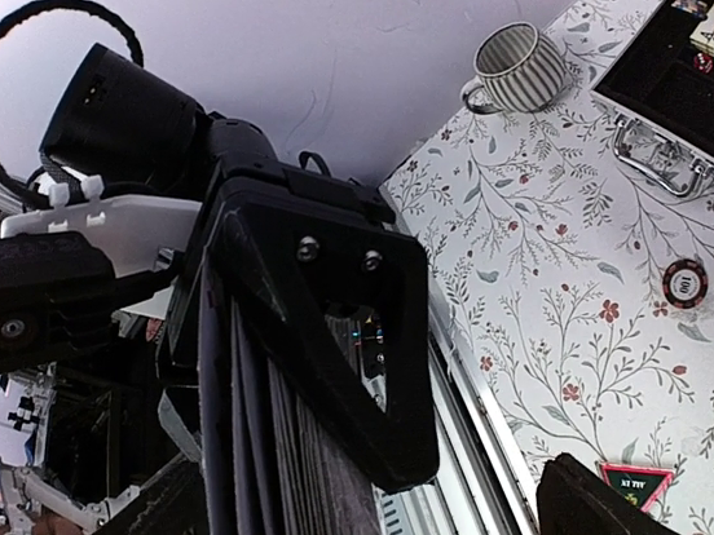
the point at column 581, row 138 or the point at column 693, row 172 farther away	the point at column 581, row 138
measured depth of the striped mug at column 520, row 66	404 mm
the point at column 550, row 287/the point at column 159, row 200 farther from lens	the point at column 550, row 287
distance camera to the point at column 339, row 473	86 mm
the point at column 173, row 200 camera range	138 mm
